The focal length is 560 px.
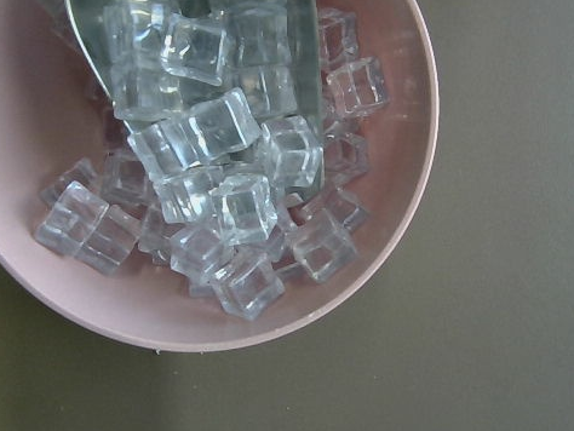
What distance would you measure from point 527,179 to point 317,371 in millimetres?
170

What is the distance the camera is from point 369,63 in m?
0.270

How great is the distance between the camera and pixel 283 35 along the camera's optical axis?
23.7 centimetres

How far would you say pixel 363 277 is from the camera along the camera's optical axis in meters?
0.236

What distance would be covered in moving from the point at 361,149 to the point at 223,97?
84 mm

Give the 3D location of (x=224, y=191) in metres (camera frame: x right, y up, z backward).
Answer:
(-0.027, 0.010, -0.239)

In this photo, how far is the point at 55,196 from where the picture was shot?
0.268 metres

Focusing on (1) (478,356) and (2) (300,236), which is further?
(1) (478,356)

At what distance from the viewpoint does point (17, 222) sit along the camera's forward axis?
248 mm

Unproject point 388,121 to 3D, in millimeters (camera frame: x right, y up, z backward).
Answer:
(49, 46, -271)

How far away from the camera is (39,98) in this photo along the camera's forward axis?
27.1 centimetres

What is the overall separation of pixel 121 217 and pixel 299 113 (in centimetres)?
9.8

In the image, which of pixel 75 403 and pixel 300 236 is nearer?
pixel 300 236

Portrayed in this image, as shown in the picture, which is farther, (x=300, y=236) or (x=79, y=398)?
(x=79, y=398)

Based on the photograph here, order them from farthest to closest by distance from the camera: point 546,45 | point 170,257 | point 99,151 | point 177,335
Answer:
1. point 546,45
2. point 99,151
3. point 170,257
4. point 177,335

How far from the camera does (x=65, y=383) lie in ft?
1.080

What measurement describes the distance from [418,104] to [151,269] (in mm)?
152

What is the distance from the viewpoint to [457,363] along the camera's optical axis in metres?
0.338

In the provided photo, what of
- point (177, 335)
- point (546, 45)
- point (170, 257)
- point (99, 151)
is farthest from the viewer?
point (546, 45)

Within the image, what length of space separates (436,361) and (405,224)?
0.140m

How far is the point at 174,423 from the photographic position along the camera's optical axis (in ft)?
1.094

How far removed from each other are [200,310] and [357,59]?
0.144m

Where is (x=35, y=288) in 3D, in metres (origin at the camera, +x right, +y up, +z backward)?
(-0.101, -0.029, -0.228)
